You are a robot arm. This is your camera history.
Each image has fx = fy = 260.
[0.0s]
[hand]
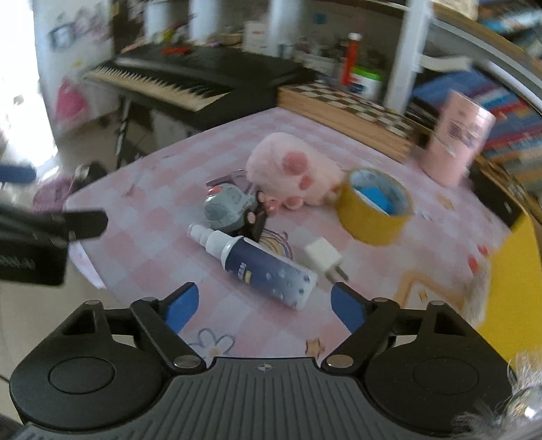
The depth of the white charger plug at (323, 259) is 22 centimetres.
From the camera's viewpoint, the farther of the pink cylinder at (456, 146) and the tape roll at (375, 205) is the pink cylinder.
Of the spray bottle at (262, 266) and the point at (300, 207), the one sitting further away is the point at (300, 207).
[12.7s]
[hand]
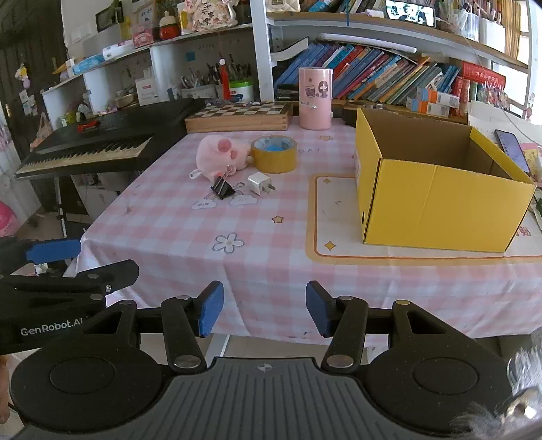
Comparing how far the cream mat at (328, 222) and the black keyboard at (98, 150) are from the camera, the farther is the black keyboard.
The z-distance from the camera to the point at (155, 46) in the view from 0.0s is 86 centimetres.
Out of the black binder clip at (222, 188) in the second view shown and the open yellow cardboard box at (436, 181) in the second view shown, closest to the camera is the open yellow cardboard box.
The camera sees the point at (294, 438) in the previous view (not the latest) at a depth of 3 centimetres.
